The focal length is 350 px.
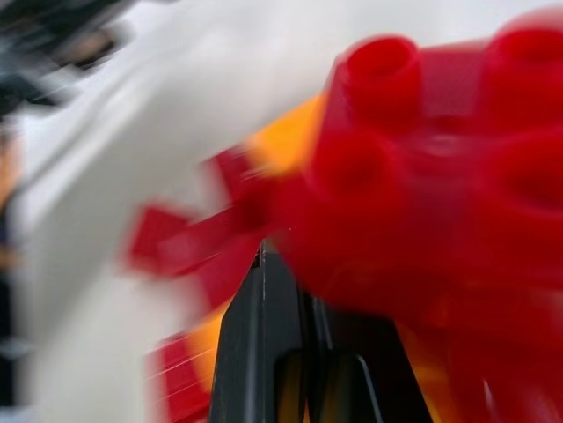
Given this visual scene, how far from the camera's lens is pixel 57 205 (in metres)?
0.237

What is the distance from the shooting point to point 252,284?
0.069 meters

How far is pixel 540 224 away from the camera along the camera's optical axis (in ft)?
0.211

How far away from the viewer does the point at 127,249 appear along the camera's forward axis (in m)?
0.148

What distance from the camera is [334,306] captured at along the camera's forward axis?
0.210ft

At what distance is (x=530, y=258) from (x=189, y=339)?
0.096 metres

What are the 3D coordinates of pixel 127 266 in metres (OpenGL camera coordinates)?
(-0.063, -0.024, -0.148)

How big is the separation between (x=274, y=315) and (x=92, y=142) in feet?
0.808

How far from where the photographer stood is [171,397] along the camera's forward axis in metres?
0.106

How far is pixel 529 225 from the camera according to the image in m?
0.065

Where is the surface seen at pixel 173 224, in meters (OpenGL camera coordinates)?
(-0.045, -0.006, -0.152)

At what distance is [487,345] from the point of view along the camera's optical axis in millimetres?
73

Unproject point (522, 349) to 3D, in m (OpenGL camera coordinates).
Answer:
(0.051, -0.029, -0.071)

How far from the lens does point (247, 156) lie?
141 millimetres
